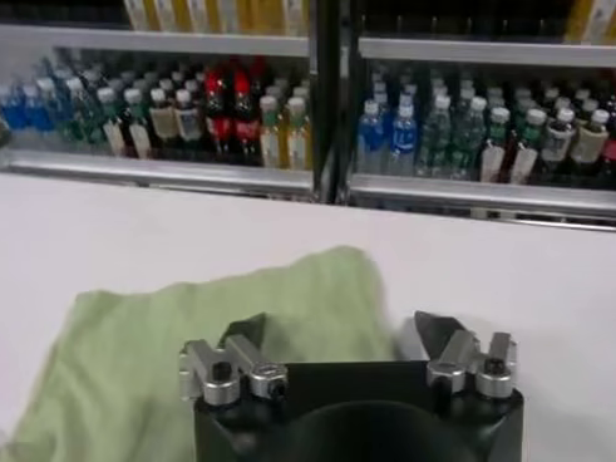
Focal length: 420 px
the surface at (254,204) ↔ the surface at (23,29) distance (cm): 105.1
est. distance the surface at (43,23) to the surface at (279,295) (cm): 112.4
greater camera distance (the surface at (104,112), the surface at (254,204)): surface at (104,112)
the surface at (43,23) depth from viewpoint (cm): 102.5
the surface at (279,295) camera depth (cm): 24.0
